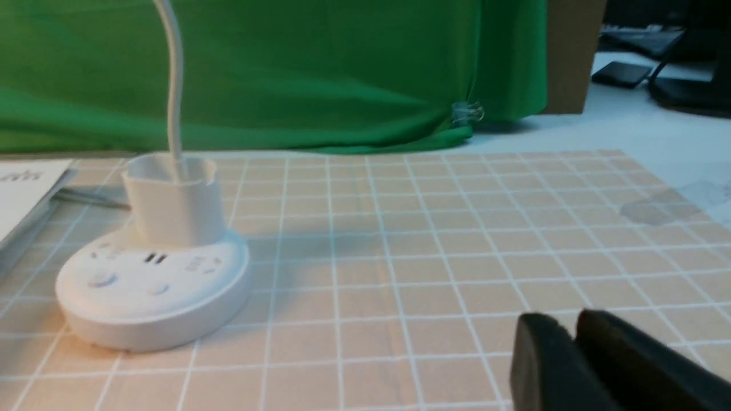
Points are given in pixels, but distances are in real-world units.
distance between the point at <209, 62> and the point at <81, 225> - 228 mm
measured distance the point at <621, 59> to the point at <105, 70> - 950 mm
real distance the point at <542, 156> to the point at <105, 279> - 493 mm
